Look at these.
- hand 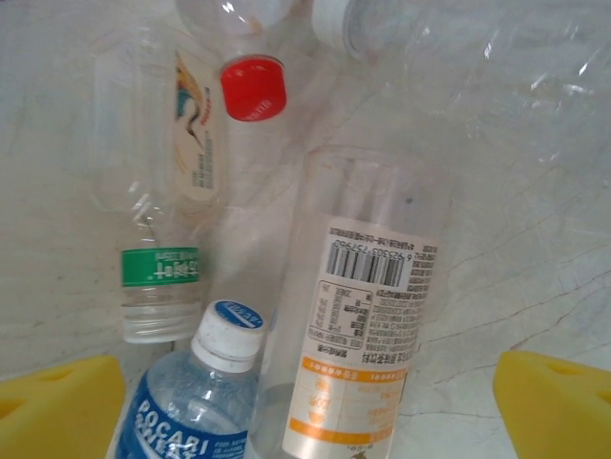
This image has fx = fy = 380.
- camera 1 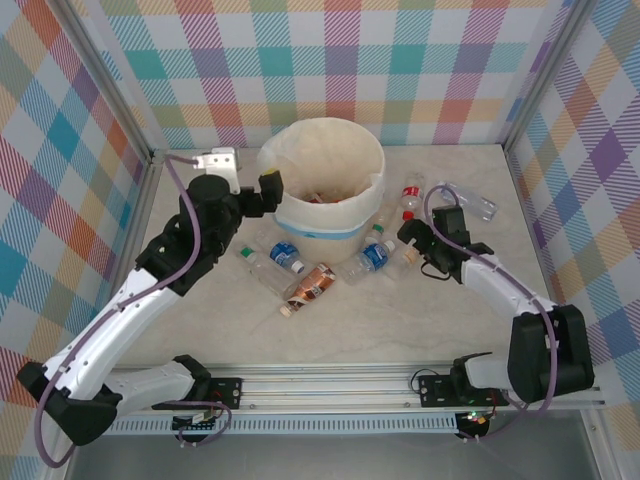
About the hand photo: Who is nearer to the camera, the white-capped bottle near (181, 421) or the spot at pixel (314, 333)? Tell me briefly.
Should be the spot at pixel (314, 333).

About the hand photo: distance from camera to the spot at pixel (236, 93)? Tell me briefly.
Roughly 17.3cm.

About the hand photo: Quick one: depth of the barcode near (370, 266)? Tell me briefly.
About 12.1cm.

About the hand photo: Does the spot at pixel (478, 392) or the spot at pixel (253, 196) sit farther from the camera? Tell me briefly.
It would be the spot at pixel (253, 196).

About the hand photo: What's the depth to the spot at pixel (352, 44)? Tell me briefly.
The spot at pixel (352, 44) sits about 16.9cm away.

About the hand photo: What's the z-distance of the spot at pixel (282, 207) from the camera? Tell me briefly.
Depth: 20.4cm.

